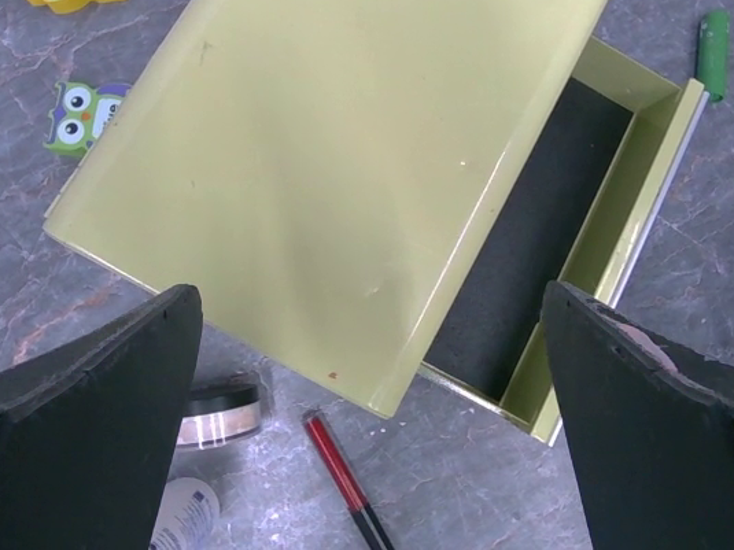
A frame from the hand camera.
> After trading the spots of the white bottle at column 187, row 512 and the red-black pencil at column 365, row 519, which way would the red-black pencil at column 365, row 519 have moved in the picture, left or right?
left
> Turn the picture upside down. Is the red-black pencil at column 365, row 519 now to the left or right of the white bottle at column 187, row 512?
left
